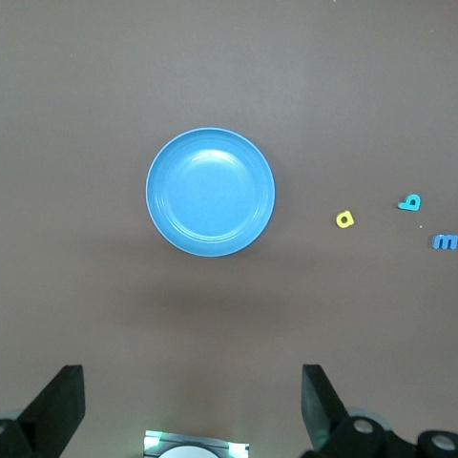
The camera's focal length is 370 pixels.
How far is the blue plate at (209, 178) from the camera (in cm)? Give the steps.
True size ≈ 19.6 cm
Opposite edges: (210, 128), (210, 256)
Size in the image = 256 − 128 = 128 px
Distance = focal length × true size / size in the image = 370 × 19.6 / 128 = 56.7 cm
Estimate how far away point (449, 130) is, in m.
0.56
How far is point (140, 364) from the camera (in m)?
0.66
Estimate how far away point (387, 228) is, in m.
0.59
